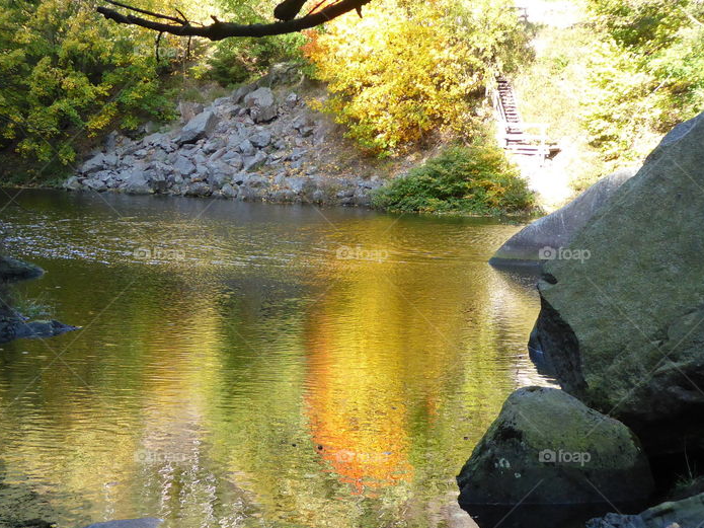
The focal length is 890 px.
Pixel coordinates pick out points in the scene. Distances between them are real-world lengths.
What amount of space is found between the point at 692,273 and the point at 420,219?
23.1m

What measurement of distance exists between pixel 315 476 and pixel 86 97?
38.4 metres

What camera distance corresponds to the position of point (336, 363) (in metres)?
11.6

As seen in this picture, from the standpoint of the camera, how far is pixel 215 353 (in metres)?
11.9

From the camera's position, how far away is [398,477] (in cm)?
759

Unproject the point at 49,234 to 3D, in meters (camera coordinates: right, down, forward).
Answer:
(-7.97, -0.77, 23.41)

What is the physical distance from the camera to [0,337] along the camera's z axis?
12877 millimetres

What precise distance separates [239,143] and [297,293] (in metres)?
24.9

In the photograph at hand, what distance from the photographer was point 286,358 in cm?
1180

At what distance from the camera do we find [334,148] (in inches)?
1565

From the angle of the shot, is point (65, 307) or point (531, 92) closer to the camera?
point (65, 307)

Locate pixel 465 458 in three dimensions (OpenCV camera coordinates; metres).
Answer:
(1.03, 1.77, 8.09)

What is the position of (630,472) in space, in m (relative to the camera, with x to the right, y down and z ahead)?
(2.23, 1.67, 7.15)

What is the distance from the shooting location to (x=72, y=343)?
12.3 metres

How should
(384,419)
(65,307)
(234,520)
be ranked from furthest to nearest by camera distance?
(65,307), (384,419), (234,520)

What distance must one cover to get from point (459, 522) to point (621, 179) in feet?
45.7

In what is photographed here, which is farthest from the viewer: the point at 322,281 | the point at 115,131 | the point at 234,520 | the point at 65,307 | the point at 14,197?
the point at 115,131

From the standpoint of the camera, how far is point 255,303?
15.4 m

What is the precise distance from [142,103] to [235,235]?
73.4 feet

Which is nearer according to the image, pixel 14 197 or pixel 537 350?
pixel 537 350

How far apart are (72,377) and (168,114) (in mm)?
35529

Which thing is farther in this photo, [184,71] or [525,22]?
[184,71]

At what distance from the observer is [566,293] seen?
8.02 metres
